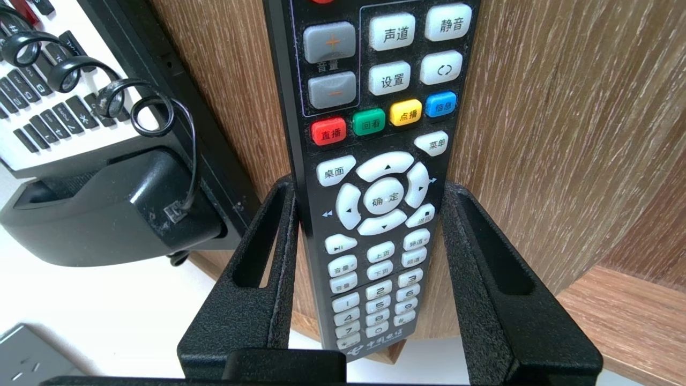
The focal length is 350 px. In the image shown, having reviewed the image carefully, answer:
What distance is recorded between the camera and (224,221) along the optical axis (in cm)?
17.4

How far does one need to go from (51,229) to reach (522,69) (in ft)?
0.761

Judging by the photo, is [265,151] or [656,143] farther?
[265,151]

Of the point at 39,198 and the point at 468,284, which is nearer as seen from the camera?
the point at 468,284

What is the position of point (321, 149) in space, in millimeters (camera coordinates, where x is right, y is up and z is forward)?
(-6, 15, 101)

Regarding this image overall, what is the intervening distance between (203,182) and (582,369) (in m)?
0.154

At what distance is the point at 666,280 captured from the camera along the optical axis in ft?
0.712

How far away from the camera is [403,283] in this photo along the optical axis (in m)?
0.154

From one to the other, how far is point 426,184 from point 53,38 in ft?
0.524

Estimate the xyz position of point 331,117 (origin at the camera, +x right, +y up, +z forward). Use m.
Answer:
(-0.003, 0.023, 0.096)

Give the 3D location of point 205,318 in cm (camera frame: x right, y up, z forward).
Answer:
(-3.2, -2.7, 7.9)

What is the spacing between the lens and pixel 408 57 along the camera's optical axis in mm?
92

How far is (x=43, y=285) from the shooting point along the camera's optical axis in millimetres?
372

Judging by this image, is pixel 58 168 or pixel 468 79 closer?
pixel 468 79

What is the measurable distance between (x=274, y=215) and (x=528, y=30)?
9.1 centimetres

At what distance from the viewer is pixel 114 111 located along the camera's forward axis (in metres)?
0.145

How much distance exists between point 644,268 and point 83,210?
1.057 ft

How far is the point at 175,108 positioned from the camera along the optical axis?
0.485 feet

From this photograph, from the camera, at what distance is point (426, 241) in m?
0.141

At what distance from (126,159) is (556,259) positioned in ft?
0.638

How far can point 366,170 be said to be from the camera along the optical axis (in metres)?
0.110

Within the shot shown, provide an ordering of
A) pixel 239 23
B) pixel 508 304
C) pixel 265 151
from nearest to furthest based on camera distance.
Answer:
pixel 508 304 < pixel 239 23 < pixel 265 151

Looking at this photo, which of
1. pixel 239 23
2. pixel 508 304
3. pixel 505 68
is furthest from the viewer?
pixel 239 23
